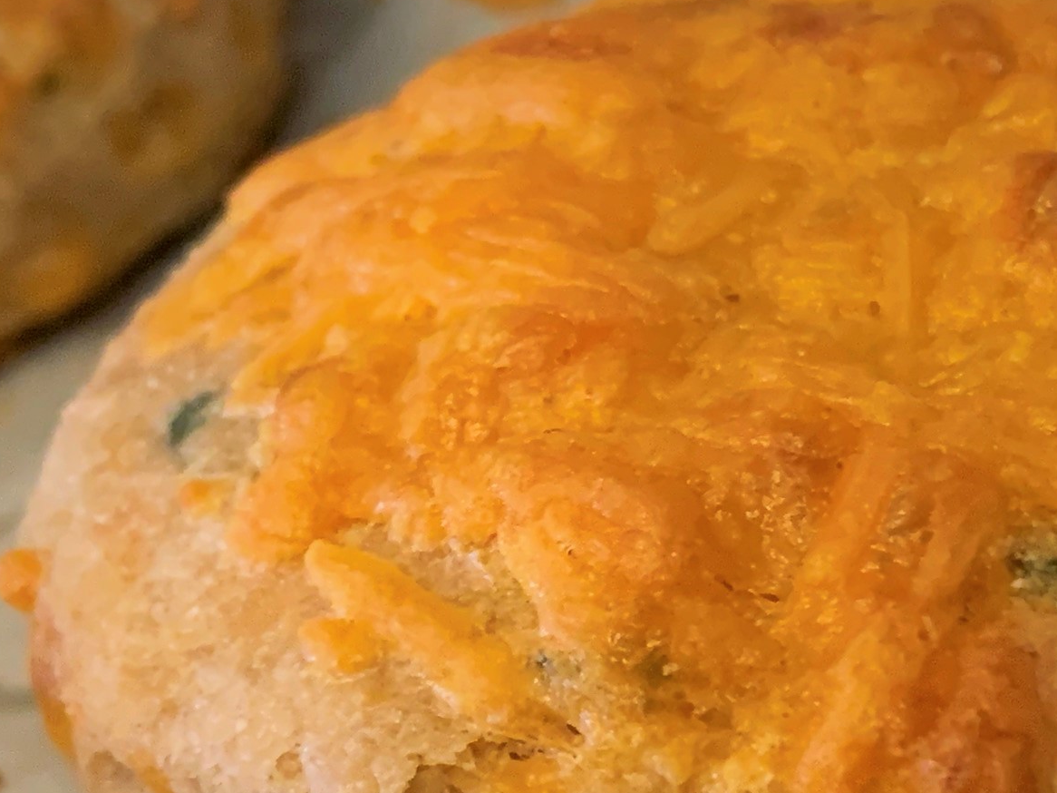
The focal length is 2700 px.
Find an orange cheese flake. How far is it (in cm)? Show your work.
Location: (431, 638)
Edges: (312, 546), (554, 732)
Size in the image = √((554 − 312)² + (732 − 546)²) = 305 px
Real size ≈ 1.4 cm
Depth = focal length × real size / size in the image = 2700 × 1.4 / 305 = 12.4 cm
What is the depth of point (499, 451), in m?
0.126
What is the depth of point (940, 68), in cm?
14.1
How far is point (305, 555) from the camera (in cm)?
12.8
